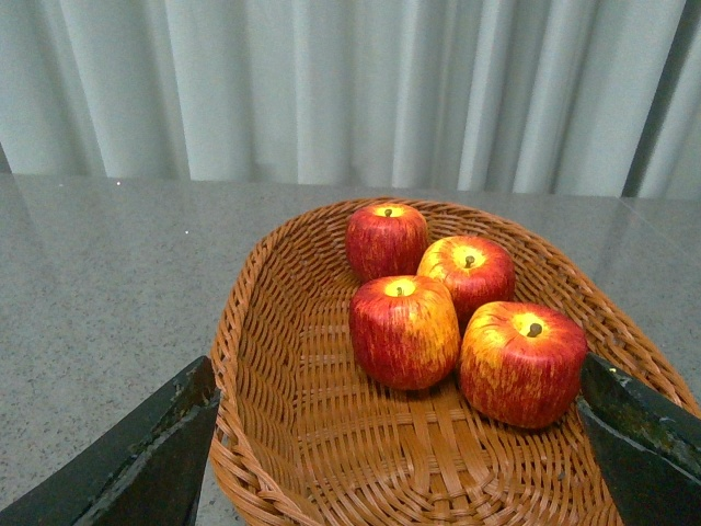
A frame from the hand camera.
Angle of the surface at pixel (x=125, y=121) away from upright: 3°
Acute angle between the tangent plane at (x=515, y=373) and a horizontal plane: 75°
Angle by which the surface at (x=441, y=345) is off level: 70°
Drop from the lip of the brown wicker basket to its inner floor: 57 mm
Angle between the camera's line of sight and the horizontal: 29°
